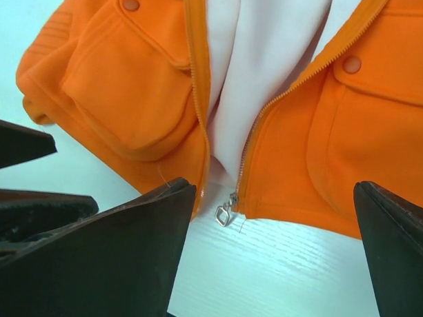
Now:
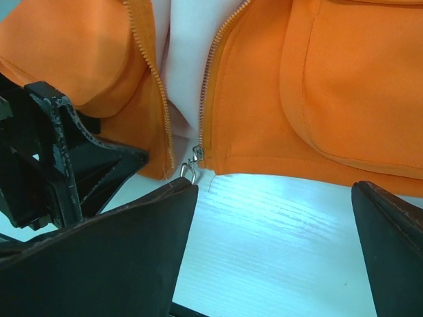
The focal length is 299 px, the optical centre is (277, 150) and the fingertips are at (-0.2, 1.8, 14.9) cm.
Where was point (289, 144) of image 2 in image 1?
[311, 200]
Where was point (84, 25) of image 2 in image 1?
[149, 88]
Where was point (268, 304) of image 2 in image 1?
out of view
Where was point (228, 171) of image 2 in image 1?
[257, 216]
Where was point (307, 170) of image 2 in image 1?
[324, 222]
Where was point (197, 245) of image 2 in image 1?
[224, 277]
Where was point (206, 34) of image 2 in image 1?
[253, 108]
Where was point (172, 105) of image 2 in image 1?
[216, 160]
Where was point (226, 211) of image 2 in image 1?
[253, 250]
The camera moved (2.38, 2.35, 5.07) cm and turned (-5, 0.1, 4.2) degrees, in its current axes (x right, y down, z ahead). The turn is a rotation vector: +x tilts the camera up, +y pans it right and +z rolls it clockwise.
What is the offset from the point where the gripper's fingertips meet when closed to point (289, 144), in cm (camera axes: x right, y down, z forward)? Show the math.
Match in image 1: (311, 200)
Lens distortion: small
Corrected for the turn = (311, 200) rotated by (5, -0.1, -4.2) degrees = (313, 171)
Shift in y = 171 - 144 = 27 px
Pixels from centre = 171 - 150 = 21 px
Depth = (focal length * move down - pixels from centre * move ahead) / shift = (299 * 2.35 - 21 * 5.07) / 27 = (702.65 - 106.47) / 27 = 596.18 / 27 = 22.1 cm
Right of the camera = (x - centre x) * depth / focal length = (289 - 277) * 22.1 / 299 = 0.9 cm
Down from the camera = (y - centre y) * depth / focal length = (144 - 150) * 22.1 / 299 = -0.4 cm
From the fingertips = (right, down, depth) - fingertips = (0.9, -0.4, 22.1) - (-0.2, 1.8, 14.9) = (1.1, -2.2, 7.2) cm
Is that point where the fingertips would close? no
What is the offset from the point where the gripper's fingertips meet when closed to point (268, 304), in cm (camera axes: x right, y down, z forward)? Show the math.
Match in image 1: out of view, so can't triangulate
Estimated depth ~ 25.0 cm
Right of the camera = (x - centre x) * depth / focal length = (268 - 277) * 25.0 / 299 = -0.8 cm
Down from the camera = (y - centre y) * depth / focal length = (304 - 150) * 25.0 / 299 = 12.9 cm
From the fingertips = (right, down, depth) - fingertips = (-0.8, 12.9, 25.0) - (-0.2, 1.8, 14.9) = (-0.6, 11.1, 10.1) cm
Is that point where the fingertips would close? no
